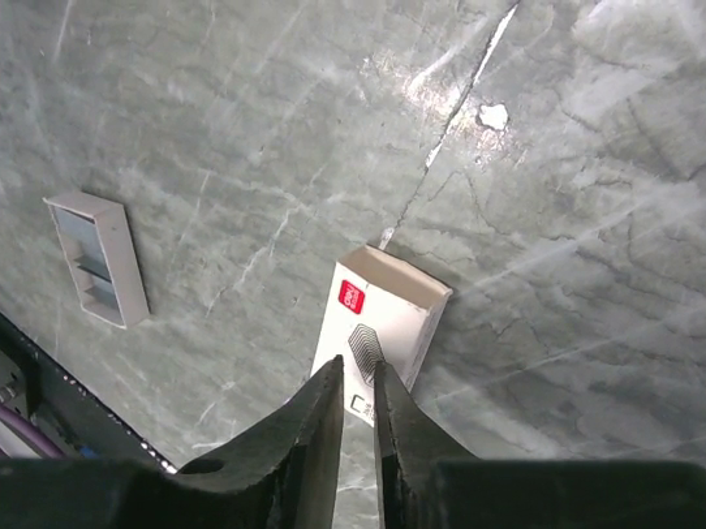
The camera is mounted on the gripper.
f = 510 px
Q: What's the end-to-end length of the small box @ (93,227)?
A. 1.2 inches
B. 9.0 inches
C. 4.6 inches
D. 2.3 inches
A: D.
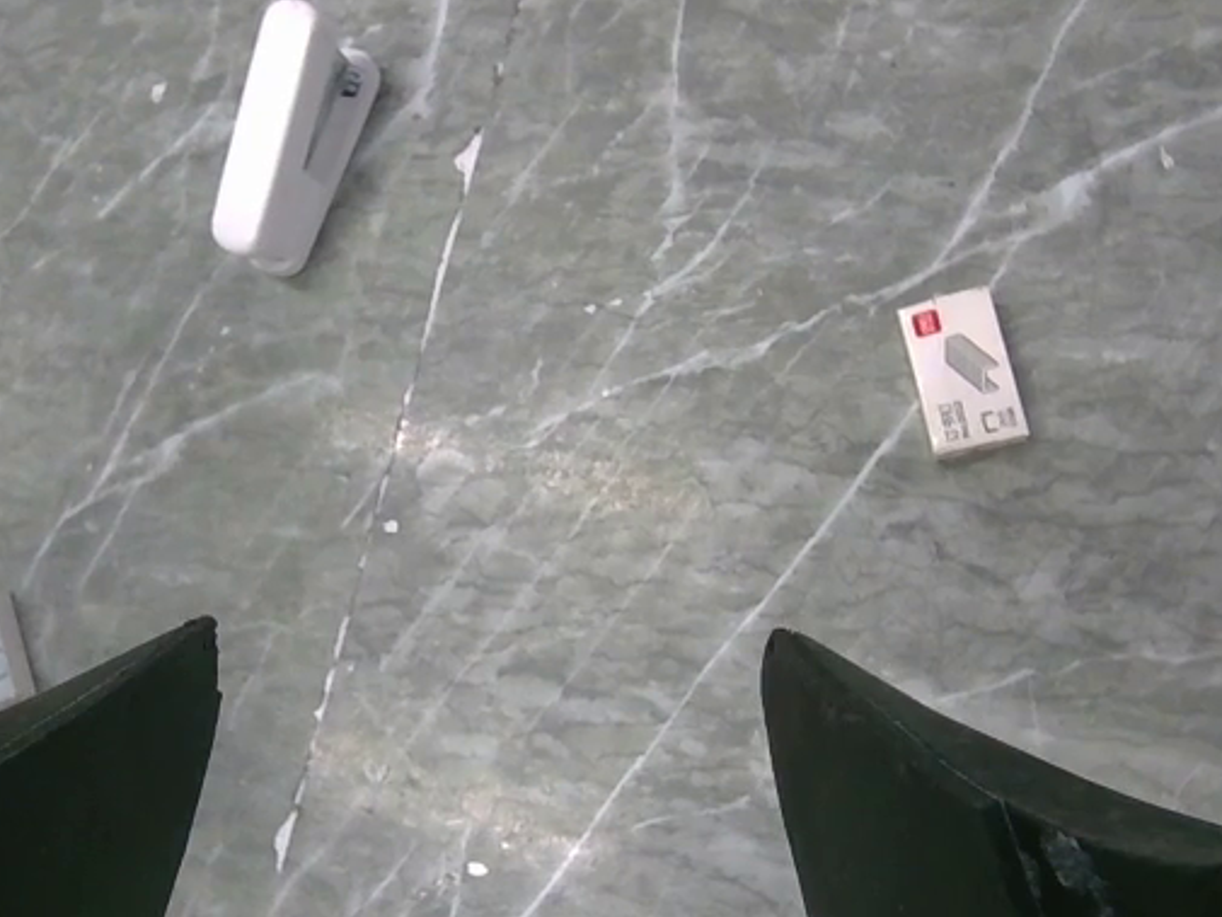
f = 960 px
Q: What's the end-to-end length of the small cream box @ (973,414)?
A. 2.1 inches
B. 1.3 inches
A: A.
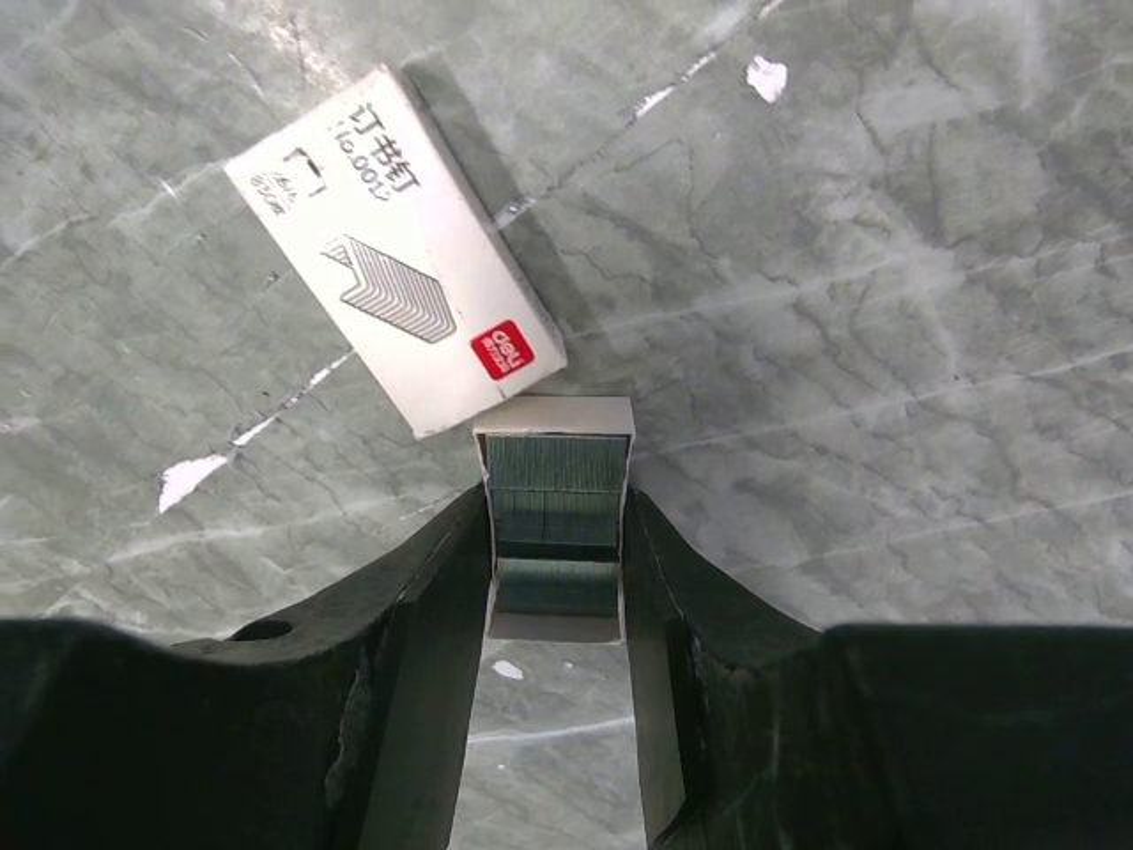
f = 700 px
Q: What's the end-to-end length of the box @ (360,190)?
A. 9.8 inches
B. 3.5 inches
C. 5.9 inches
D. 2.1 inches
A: D.
